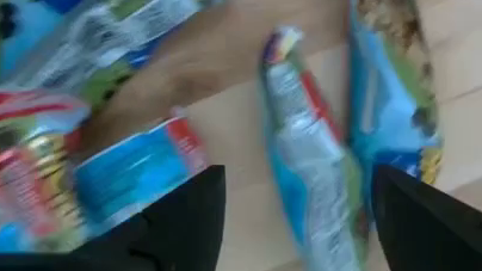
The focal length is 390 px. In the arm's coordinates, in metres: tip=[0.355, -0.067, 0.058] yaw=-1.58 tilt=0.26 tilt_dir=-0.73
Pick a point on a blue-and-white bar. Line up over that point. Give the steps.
Blue-and-white bar: at (308, 178)
Going straight down, the gripper lands at: (276, 150)
Offset right in the picture ≈ 0.012 m
Offset up in the picture ≈ -0.011 m
Picture right, in the arm's axes = (cos(yaw), sin(yaw)) = (cos(-1.58), sin(-1.58)) = (-0.009, -1.000)
Picture up, in the arm's axes = (-sin(yaw), cos(yaw)) = (1.000, -0.009)
Move = offset right * picture right + offset up * picture up = 0.012 * (-0.009, -1.000) + (-0.011) * (1.000, -0.009) = (-0.011, -0.012) m
Goal = tip + move = (0.355, -0.067) + (-0.011, -0.012) = (0.344, -0.079) m
Length of the move = sqrt((-0.011)^2 + (-0.012)^2) = 0.016 m
Lined up before moving (within 0.02 m)? 0.016 < 0.02, so yes
